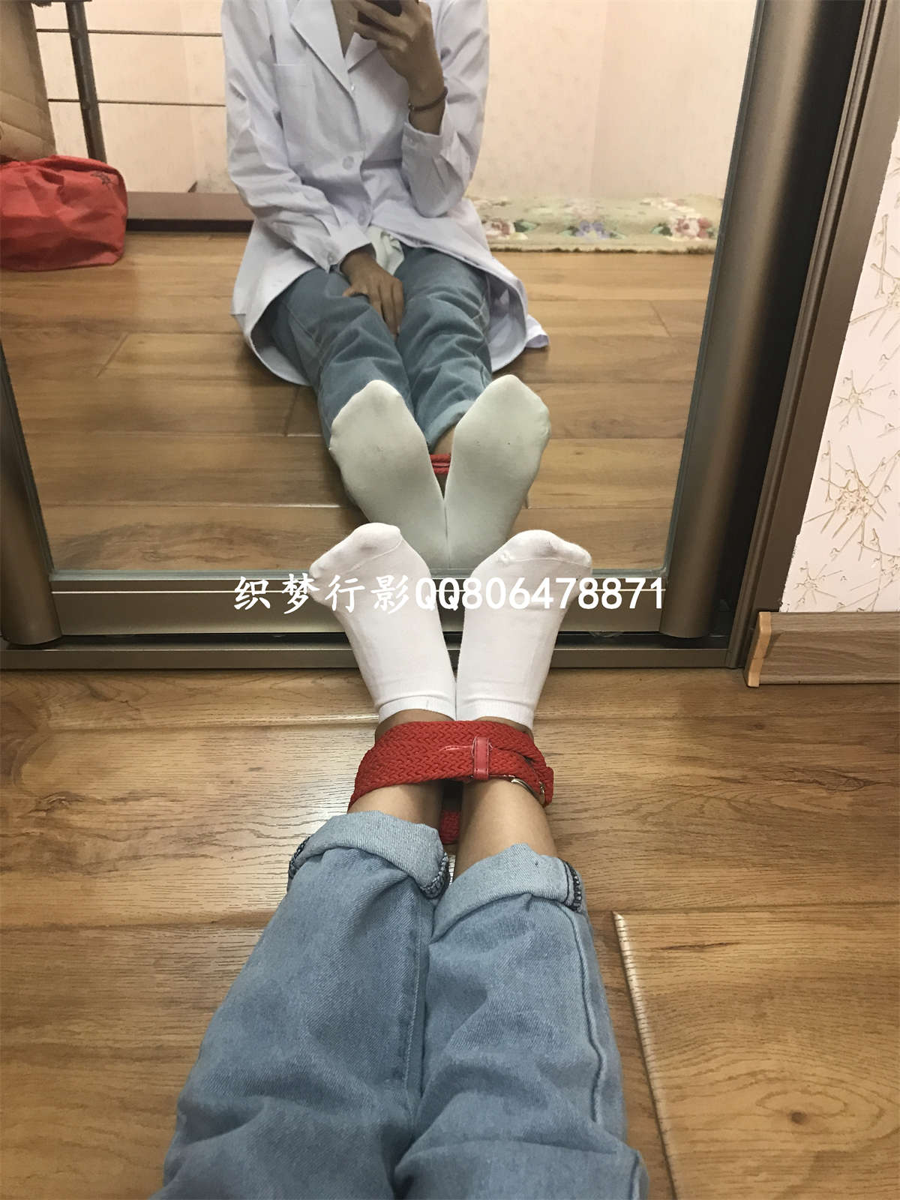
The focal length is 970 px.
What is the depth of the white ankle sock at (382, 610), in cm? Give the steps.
Endpoints: (353, 531), (454, 717)
Physical span ≈ 16.3 cm
Span in pixels = √((454 − 353)² + (717 − 531)²) = 212 px
Depth = focal length × physical span ÷ span in pixels = 970 × 16.3 ÷ 212 = 74.6 cm
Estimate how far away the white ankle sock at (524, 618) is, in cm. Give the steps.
Endpoints: (544, 530), (472, 720)
Physical span ≈ 15.6 cm
Span in pixels = √((544 − 472)² + (720 − 530)²) = 203 px
Depth = focal length × physical span ÷ span in pixels = 970 × 15.6 ÷ 203 = 74.5 cm
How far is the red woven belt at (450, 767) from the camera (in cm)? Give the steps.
Endpoints: (354, 782), (553, 782)
Physical span ≈ 14.2 cm
Span in pixels = 553 − 354 = 199 px
Depth = focal length × physical span ÷ span in pixels = 970 × 14.2 ÷ 199 = 69.2 cm
